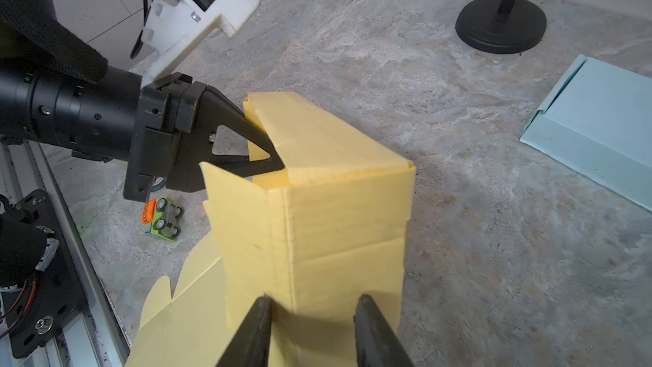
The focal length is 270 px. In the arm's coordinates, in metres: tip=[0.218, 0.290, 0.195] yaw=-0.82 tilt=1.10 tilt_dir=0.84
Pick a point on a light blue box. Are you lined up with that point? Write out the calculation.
Light blue box: at (625, 128)
Spot straight below the gripper: (304, 312)
Gap right in the picture ≈ 0.285 m
Gap up in the picture ≈ 0.154 m
Picture right, in the arm's axes = (cos(yaw), sin(yaw)) = (cos(-0.82), sin(-0.82)) = (0.682, -0.731)
Picture up, in the arm's axes = (-sin(yaw), cos(yaw)) = (0.731, 0.682)
Move = gap right × picture right + gap up × picture up = 0.285 × (0.682, -0.731) + 0.154 × (0.731, 0.682) = (0.307, -0.103) m
New position = tip + move = (0.218, 0.290) + (0.307, -0.103) = (0.525, 0.187) m
Length of the move = √(0.307² + (-0.103)²) = 0.324 m
Lined up (within 0.02 m)? 0.324 ≥ 0.02, so no
